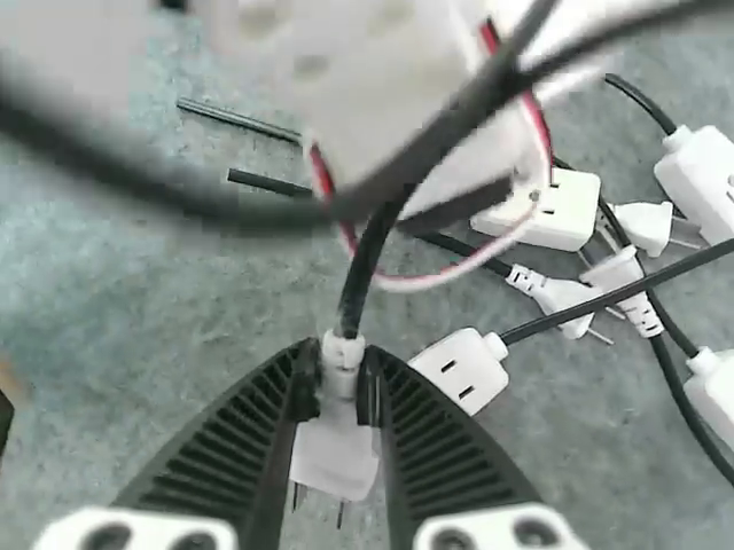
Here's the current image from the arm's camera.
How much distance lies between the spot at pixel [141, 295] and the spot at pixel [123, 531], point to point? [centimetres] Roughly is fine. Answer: 16 cm
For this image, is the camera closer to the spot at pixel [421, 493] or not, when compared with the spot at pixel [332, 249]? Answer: Yes
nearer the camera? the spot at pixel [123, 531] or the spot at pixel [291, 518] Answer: The spot at pixel [123, 531]
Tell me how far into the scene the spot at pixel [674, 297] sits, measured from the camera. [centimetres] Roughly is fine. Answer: 23 cm
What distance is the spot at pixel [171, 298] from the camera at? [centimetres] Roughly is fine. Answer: 22 cm
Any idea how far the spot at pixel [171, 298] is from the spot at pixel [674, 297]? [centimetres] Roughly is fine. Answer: 22 cm
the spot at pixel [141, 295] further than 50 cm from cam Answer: No
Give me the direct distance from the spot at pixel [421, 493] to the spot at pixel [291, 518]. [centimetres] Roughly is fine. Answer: 14 cm
